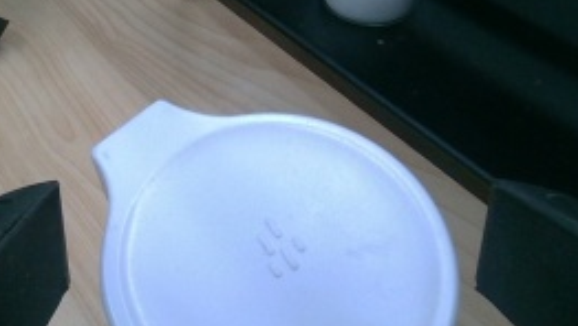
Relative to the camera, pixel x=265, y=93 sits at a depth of 27.8cm.
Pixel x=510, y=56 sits 29.2cm from the camera.
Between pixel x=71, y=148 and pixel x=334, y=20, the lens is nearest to pixel x=71, y=148.
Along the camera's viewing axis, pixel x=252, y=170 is 8.8cm out.
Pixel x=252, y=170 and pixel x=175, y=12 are 25.9cm apart.
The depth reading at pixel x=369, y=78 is 27.3cm.
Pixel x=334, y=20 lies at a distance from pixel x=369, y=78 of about 5.1cm.
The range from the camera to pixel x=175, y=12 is 31.5cm.
